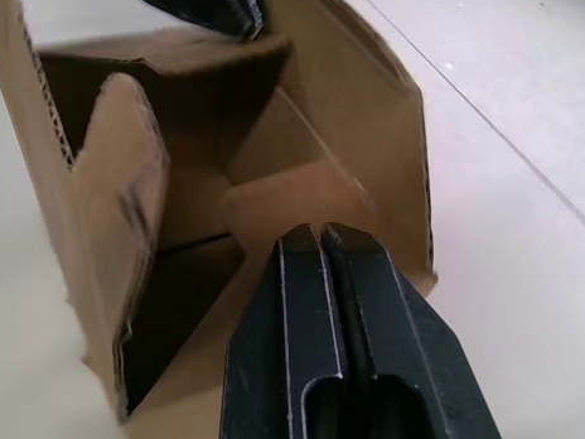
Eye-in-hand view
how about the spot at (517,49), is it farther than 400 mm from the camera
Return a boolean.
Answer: false
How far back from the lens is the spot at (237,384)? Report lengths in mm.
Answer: I'd estimate 60 mm.
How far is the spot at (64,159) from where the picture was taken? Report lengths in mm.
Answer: Close to 82 mm.
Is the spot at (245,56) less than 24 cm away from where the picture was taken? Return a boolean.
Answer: true
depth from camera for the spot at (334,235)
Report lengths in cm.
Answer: About 8.6 cm.
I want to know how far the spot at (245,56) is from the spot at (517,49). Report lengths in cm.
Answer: Estimated: 23.8 cm.
